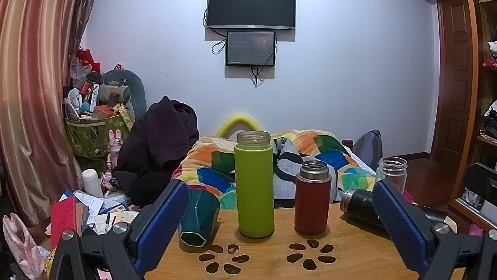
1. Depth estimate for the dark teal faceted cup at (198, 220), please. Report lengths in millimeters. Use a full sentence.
From where the picture was taken, the dark teal faceted cup at (198, 220) is about 305 millimeters away.
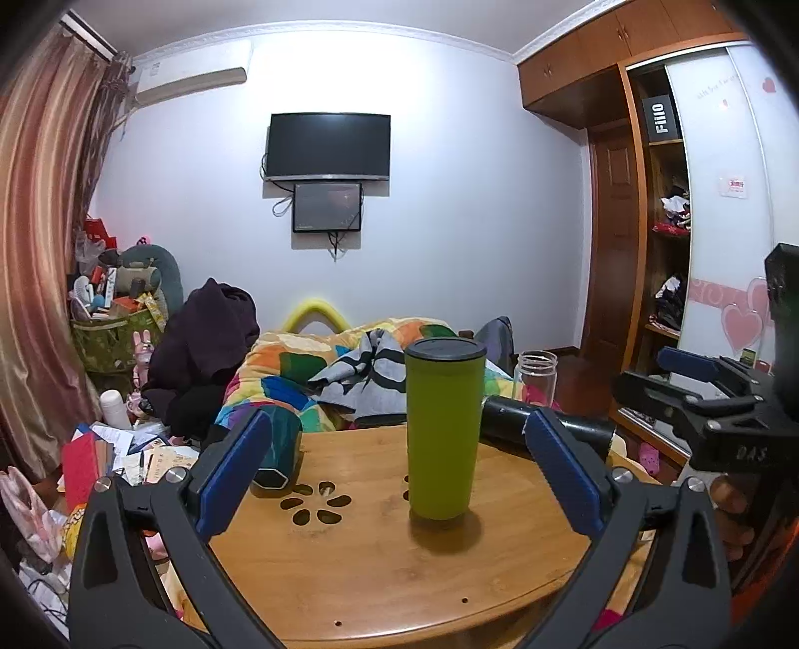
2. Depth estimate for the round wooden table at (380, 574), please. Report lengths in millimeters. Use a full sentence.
From where the picture was taken, the round wooden table at (380, 574) is about 195 millimeters away.
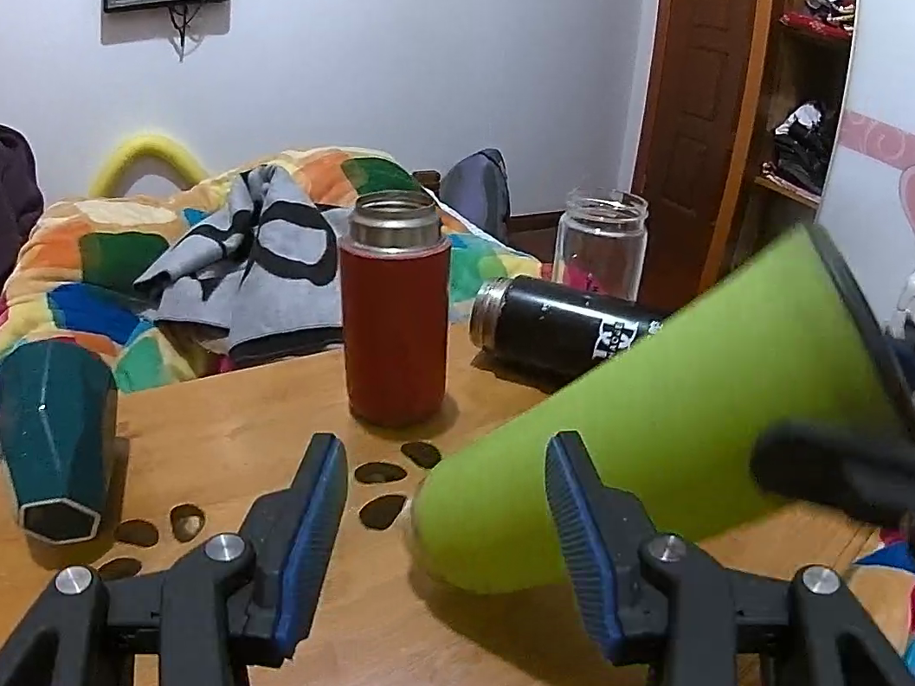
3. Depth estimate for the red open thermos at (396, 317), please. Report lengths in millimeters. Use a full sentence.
From where the picture was taken, the red open thermos at (396, 317) is about 278 millimeters away.
